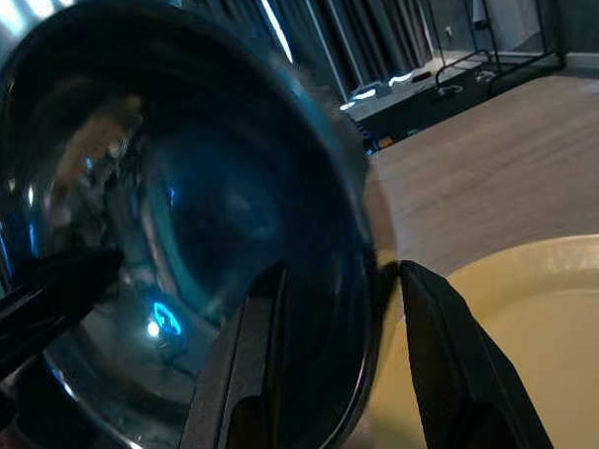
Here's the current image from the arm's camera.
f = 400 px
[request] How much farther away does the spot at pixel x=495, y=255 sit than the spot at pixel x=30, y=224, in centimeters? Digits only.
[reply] 9.9
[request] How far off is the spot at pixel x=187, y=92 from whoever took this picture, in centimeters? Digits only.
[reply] 11.9
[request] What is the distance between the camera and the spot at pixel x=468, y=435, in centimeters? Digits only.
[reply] 6.8
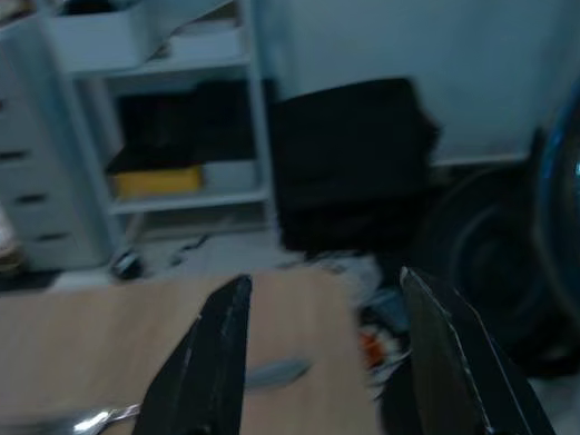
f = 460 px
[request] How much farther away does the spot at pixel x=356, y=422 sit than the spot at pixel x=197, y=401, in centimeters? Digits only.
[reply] 19.6
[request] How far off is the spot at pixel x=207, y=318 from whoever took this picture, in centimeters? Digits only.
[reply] 8.5
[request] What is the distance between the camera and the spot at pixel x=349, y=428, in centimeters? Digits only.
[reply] 25.8
